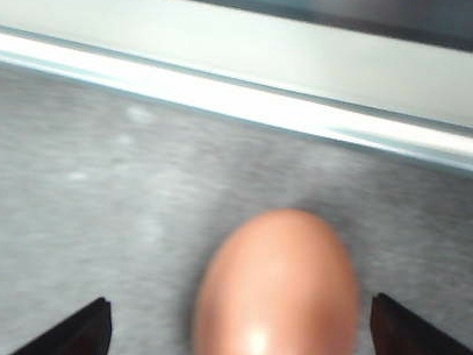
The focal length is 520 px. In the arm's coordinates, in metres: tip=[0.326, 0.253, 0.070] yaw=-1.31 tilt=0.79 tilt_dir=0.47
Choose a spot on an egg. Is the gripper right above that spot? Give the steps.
Egg: pixel (276, 317)
Where the gripper would land: (250, 318)
Error right in the picture ≈ 0.006 m
Error up in the picture ≈ 0.000 m
Picture right, in the arm's axes = (cos(yaw), sin(yaw)) = (cos(-1.31), sin(-1.31)) = (0.258, -0.966)
Picture up, in the arm's axes = (-sin(yaw), cos(yaw)) = (0.966, 0.258)
Move = error right · picture right + error up · picture up = 0.006 · (0.258, -0.966) + 0.000 · (0.966, 0.258) = (0.002, -0.006) m
New position = tip + move = (0.326, 0.253) + (0.002, -0.006) = (0.328, 0.247) m
Distance to move = √(0.002² + (-0.006)²) = 0.006 m
Lined up (within 0.02 m)? 0.006 < 0.02, so yes
